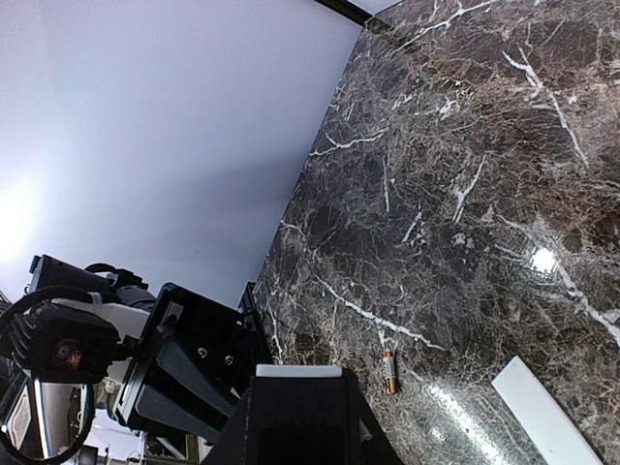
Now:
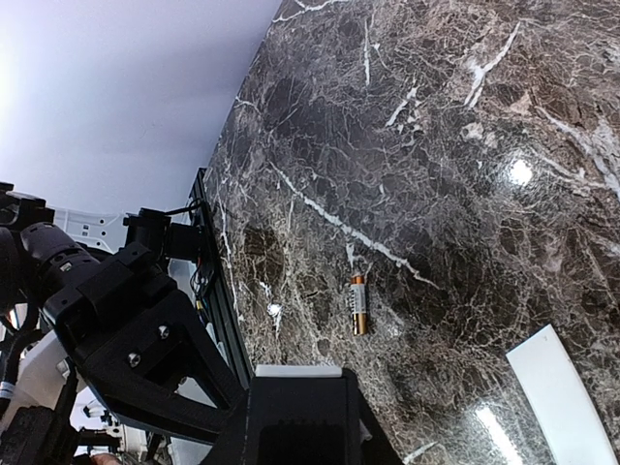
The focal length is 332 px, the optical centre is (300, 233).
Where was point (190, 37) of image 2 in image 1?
[241, 168]
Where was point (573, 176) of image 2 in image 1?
[522, 257]
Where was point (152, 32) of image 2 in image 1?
[209, 162]
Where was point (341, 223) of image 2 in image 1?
[374, 316]
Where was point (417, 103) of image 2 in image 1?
[422, 223]
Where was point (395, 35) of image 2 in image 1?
[405, 171]
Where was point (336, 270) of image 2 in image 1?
[372, 351]
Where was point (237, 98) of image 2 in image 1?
[282, 221]
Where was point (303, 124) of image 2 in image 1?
[341, 244]
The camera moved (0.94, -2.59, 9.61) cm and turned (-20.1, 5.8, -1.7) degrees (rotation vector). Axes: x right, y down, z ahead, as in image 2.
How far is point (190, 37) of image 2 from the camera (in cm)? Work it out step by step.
In image 1: (241, 168)
Lens distortion: too large to triangulate
Depth: about 51.2 cm
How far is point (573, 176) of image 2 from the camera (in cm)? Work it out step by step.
In image 1: (522, 257)
Lens distortion: too large to triangulate
Depth: about 12.5 cm
